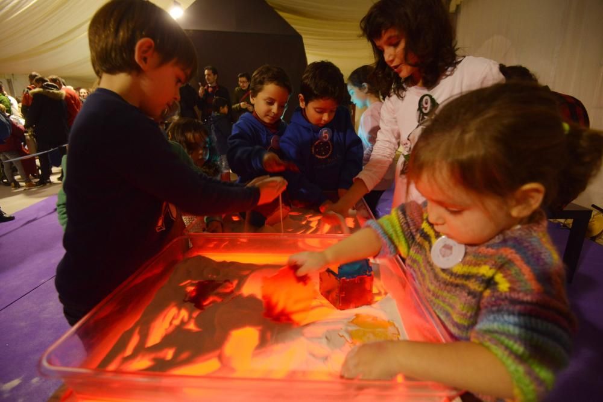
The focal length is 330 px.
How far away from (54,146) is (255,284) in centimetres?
475

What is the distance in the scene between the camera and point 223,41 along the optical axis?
5.16m

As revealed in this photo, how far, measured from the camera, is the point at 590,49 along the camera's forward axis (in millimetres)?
2621

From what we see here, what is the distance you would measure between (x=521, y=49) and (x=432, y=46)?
11.0 ft

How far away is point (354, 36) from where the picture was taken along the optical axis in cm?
648

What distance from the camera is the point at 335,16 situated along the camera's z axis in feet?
18.5

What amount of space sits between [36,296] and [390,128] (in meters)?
2.14

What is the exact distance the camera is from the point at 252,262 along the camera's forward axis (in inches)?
49.1

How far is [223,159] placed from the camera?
4.52 meters

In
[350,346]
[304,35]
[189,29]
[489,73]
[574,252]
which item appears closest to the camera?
[350,346]

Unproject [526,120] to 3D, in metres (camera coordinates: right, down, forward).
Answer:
(0.32, -0.12, 0.47)

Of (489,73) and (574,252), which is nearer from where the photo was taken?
(489,73)

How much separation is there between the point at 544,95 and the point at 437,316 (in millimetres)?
463

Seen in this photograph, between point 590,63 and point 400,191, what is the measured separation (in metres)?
2.55

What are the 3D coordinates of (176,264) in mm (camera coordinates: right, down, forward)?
(-434, 223, 1141)

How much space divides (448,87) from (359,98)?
5.31 ft

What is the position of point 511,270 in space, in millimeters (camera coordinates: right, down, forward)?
(327, 109, 510)

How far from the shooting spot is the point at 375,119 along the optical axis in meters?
2.46

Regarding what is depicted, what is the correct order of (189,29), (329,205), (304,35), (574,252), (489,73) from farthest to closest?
1. (304,35)
2. (189,29)
3. (574,252)
4. (329,205)
5. (489,73)

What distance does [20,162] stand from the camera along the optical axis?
450 centimetres

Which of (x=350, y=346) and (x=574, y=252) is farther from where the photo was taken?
(x=574, y=252)

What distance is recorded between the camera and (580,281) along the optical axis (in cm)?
198
